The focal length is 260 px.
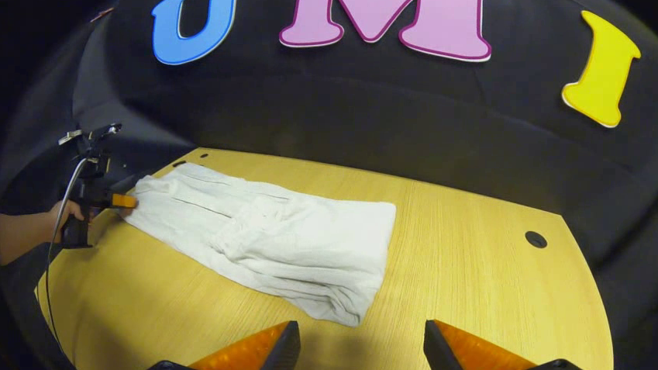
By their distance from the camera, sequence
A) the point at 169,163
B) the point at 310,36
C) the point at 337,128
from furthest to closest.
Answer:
the point at 169,163
the point at 337,128
the point at 310,36

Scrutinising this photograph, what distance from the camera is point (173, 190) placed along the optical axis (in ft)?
1.816

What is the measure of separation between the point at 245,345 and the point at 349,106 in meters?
0.473

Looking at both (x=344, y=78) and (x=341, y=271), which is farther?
(x=344, y=78)

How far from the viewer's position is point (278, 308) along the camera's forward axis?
277 mm

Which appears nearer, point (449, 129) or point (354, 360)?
point (354, 360)

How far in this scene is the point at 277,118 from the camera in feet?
1.854

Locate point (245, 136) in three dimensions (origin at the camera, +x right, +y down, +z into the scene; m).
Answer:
(-0.232, -0.157, 0.651)

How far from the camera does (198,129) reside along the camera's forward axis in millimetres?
689

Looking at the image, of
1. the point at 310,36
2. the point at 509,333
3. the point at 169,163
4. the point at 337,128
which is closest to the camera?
the point at 509,333

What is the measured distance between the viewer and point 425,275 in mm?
312

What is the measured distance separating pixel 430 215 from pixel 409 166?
14.6cm

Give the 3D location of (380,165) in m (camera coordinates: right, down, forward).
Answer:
(0.118, -0.053, 0.570)

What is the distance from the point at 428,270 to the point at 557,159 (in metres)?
0.388

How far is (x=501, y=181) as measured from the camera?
17.96 inches

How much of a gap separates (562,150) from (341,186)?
49.6 cm

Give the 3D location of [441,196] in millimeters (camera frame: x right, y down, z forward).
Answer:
(248, 24, 509)

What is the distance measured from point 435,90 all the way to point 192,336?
567mm

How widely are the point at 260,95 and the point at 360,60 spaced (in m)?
0.240

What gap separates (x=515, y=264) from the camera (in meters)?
0.311

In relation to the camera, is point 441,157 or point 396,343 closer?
point 396,343

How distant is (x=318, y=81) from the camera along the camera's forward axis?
0.455 meters

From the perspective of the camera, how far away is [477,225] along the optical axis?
1.351 ft
